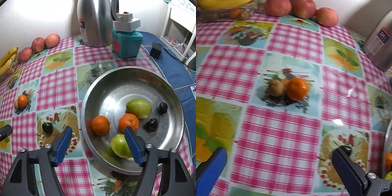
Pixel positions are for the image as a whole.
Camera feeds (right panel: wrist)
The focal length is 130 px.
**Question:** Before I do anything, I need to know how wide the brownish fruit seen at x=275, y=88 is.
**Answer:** approximately 2.6 centimeters

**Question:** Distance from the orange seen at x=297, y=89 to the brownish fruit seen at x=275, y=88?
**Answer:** approximately 3.3 centimeters

